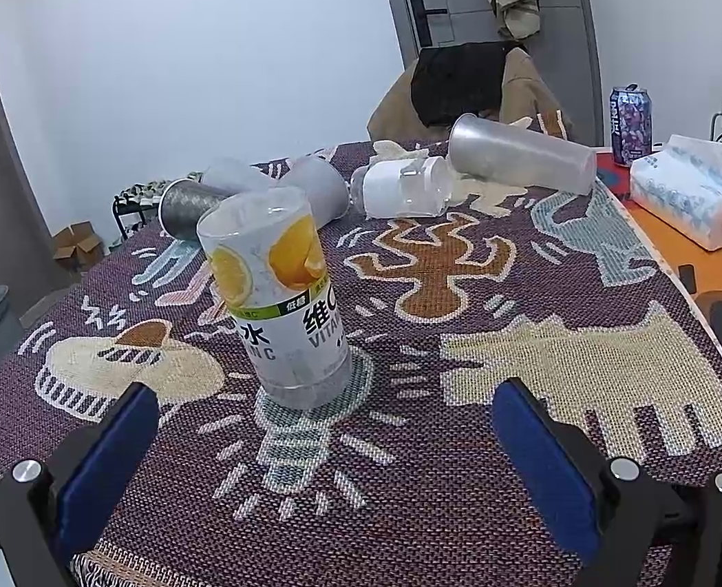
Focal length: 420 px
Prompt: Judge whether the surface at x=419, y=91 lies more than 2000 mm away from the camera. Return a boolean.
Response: False

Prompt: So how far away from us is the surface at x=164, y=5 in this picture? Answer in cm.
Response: Approx. 154.1 cm.

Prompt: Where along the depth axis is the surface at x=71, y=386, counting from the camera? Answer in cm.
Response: Approx. 31.7 cm.

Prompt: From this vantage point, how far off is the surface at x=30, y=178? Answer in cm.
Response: Approx. 216.7 cm.

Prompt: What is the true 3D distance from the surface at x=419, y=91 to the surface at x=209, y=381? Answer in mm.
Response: Approx. 1030 mm.

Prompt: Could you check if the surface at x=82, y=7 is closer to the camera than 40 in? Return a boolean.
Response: False

